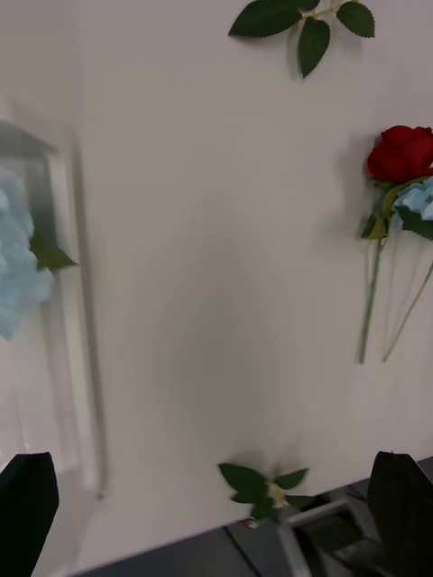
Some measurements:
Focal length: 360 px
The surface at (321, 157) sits 41 centimeters from the camera.
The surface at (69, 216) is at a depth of 33 centimeters.
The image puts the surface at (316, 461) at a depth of 53 centimeters.
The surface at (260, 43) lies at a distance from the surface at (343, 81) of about 11 centimeters.
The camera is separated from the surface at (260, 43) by 35 centimeters.
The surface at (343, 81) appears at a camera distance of 40 centimeters.
